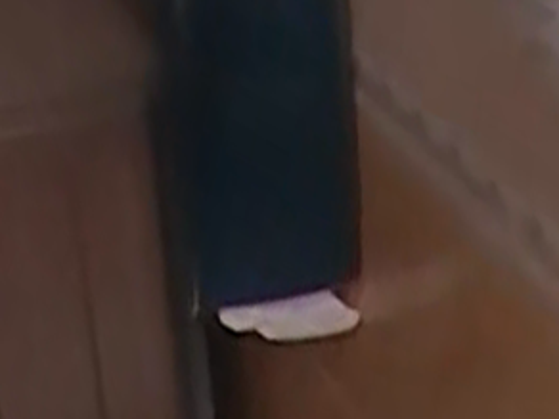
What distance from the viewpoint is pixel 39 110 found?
1323mm

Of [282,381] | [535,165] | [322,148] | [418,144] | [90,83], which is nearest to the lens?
[535,165]

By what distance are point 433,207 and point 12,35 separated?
510mm

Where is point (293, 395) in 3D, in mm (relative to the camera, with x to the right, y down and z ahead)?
(14, 181, 1402)

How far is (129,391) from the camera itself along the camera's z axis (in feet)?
4.502

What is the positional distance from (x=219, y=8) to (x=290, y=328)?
0.871 feet

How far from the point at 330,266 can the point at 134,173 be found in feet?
0.624

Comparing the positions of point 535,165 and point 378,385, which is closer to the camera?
point 535,165

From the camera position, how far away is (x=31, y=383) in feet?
4.406

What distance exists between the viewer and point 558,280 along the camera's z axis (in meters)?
0.870

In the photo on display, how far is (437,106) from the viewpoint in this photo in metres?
0.985

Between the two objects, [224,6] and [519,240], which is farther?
[224,6]

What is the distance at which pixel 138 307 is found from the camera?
1333mm

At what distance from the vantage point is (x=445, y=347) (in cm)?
115.4

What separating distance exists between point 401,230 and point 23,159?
38.1 cm

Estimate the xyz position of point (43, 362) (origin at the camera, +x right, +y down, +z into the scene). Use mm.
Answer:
(-214, 140, 1332)

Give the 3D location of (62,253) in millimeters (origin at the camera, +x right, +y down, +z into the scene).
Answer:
(-194, 40, 1308)

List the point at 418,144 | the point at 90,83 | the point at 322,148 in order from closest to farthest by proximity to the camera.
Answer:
the point at 418,144
the point at 322,148
the point at 90,83

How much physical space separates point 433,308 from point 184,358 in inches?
13.45

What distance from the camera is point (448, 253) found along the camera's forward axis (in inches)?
42.90

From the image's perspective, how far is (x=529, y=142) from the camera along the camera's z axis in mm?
848

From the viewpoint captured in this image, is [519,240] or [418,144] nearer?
[519,240]

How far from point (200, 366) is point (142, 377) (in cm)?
6.9
